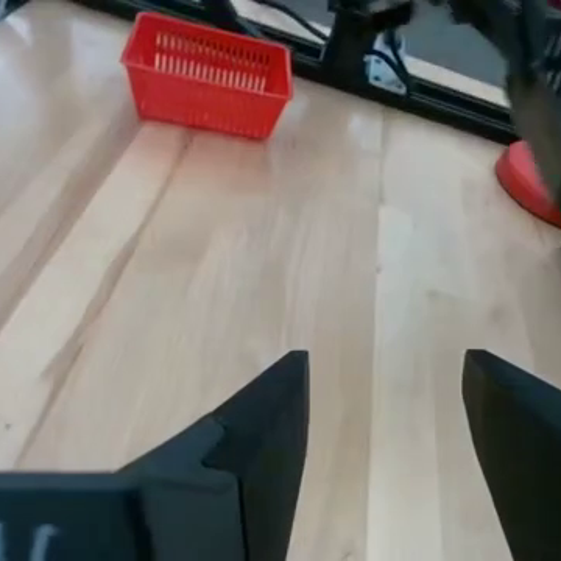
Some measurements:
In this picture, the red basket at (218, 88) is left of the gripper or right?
I'm going with left.
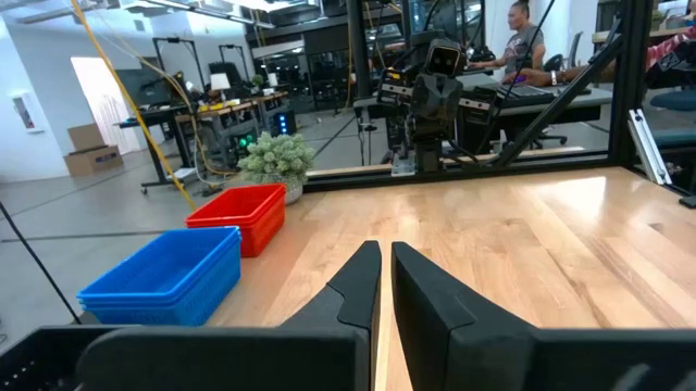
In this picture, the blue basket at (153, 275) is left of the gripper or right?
I'm going with left.
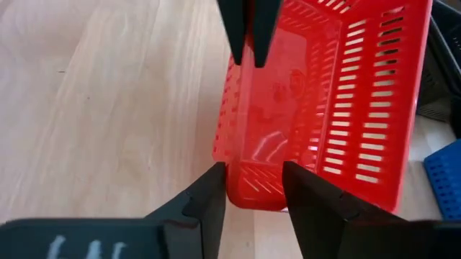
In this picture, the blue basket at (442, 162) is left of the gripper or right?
I'm going with right.
